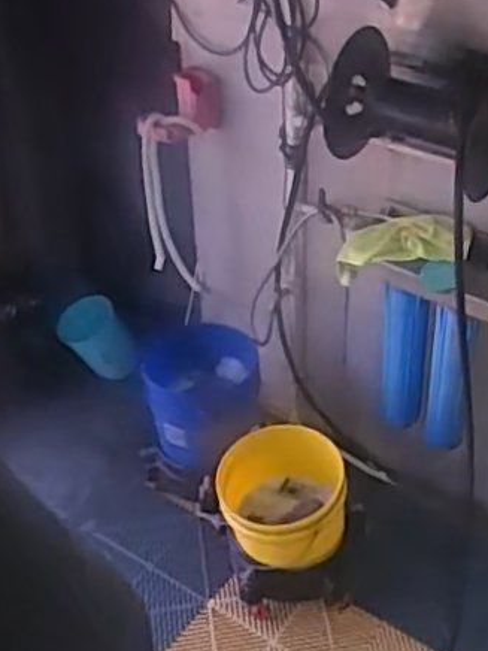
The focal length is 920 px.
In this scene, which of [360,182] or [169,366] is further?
[169,366]

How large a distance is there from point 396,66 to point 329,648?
1359mm

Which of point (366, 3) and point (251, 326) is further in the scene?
point (251, 326)

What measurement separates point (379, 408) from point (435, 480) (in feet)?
0.882

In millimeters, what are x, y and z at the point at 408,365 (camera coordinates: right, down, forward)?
(405, 96, 2237)

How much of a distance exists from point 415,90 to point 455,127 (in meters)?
0.143

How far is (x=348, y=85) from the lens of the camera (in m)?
1.838

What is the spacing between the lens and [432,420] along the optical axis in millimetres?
2312

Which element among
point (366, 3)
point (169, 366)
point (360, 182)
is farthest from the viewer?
point (169, 366)

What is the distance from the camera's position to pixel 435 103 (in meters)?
1.674

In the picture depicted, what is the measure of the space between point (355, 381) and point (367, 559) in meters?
0.471

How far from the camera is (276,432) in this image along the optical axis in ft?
7.576

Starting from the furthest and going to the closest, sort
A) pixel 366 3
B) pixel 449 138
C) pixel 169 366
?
pixel 169 366, pixel 366 3, pixel 449 138

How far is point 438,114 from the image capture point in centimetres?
167.1

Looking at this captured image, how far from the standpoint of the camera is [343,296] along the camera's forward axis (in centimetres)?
230.7

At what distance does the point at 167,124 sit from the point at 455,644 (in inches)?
58.03

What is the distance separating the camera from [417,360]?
2201mm

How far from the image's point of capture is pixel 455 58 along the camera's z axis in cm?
177.3

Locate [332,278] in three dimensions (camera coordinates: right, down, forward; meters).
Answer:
(0.225, -0.120, 2.308)

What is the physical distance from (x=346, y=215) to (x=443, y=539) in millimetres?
903

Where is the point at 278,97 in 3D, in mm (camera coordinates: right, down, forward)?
(81, -525, 2104)

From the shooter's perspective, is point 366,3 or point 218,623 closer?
point 366,3

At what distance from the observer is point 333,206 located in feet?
7.323
